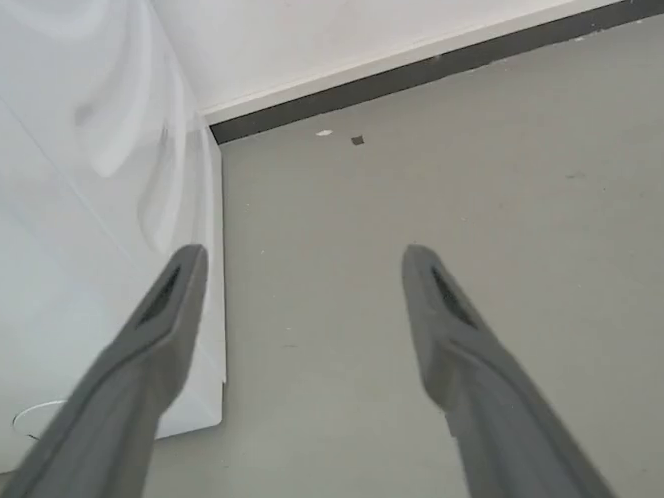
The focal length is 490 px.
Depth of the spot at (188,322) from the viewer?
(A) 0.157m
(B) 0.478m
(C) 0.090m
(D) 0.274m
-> C
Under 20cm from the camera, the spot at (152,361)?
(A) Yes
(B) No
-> A
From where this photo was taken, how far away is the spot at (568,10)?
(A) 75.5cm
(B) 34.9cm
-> A
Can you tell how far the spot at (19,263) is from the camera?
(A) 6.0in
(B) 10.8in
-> B
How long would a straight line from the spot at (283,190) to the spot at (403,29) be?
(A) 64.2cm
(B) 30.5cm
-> B
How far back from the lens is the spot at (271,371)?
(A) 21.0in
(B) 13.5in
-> A
